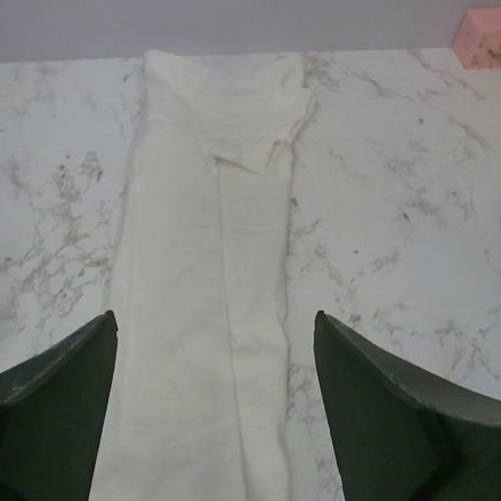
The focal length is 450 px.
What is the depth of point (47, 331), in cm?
45.5
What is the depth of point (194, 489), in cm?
36.7
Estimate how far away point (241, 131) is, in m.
0.599
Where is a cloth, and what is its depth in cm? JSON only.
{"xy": [193, 462], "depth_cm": 37.7}
